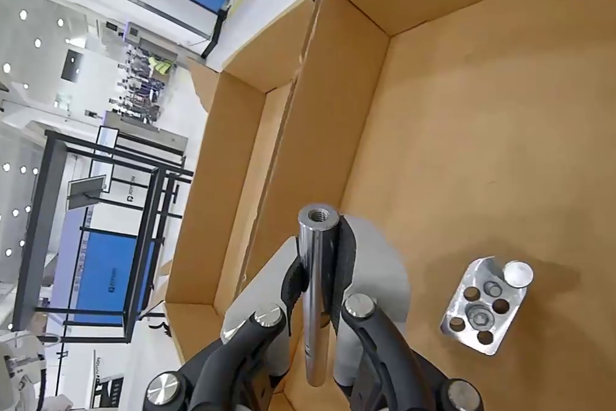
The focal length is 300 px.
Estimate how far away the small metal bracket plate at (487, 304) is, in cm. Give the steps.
Real span: about 4.2 cm
Edge pixels: (464, 345), (506, 262)
Apparent span = sqrt((506 - 464)^2 + (345 - 262)^2) = 93 px
Depth = focal length * real span / apparent span = 300 * 4.2 / 93 = 13.5 cm
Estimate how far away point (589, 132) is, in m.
0.121
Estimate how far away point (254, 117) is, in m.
0.405
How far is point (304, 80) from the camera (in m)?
0.205
